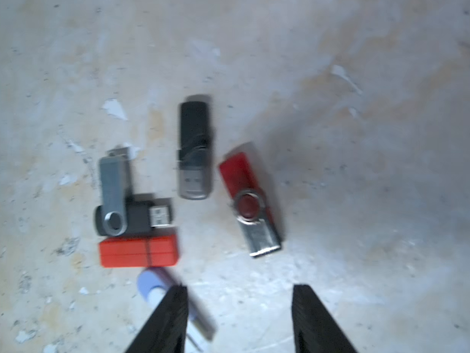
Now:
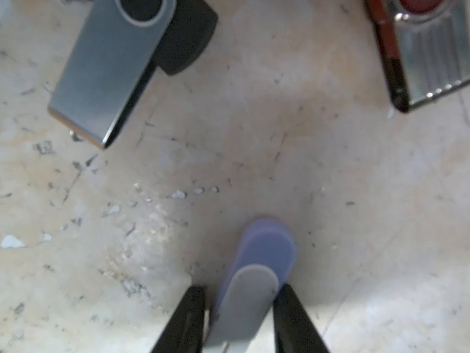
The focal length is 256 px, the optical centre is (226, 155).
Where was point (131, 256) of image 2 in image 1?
[132, 310]
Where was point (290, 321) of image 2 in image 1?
on the gripper
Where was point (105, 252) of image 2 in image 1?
[121, 305]
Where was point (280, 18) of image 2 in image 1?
[202, 207]
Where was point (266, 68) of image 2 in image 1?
[197, 227]
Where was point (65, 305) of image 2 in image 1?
[99, 332]
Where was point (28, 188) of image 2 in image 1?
[95, 265]
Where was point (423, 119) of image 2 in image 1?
[273, 261]
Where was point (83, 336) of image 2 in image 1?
out of view
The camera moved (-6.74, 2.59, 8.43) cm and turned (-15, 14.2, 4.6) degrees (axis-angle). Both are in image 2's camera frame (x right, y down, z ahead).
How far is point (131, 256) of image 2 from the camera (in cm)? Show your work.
Same point in image 1: (132, 310)
Lens distortion: small, but non-square pixels can throw off triangulation
Estimated depth ≈ 8.9 cm
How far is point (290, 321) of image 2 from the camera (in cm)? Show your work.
Same point in image 1: it moves with the camera, so can't triangulate
Estimated depth ≈ 7.4 cm
